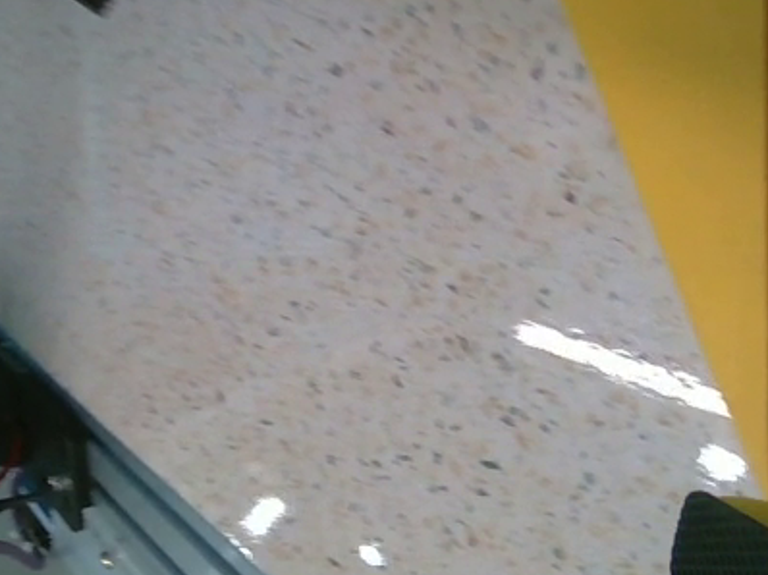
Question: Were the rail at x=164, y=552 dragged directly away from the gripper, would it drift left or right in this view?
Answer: left

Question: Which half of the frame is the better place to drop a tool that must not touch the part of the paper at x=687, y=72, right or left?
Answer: left

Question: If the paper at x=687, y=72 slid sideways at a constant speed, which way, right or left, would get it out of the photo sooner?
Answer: right

